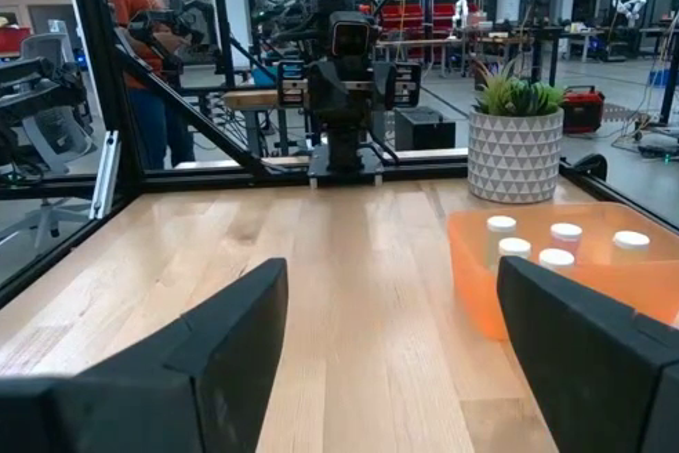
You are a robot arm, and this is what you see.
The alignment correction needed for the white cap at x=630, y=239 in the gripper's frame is 22.8cm right and 11.4cm down.
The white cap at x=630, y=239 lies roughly 36.7cm from the fingertips.
